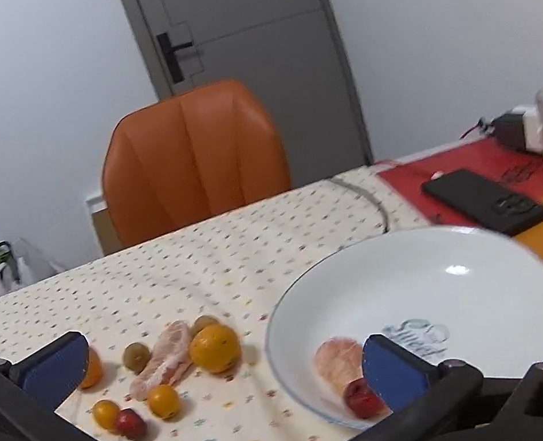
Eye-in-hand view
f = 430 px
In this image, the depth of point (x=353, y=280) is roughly 0.351 m.
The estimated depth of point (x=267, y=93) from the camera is 1.916 m.
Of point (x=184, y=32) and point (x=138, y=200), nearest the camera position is point (x=138, y=200).
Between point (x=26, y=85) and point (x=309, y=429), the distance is 2.002 m.
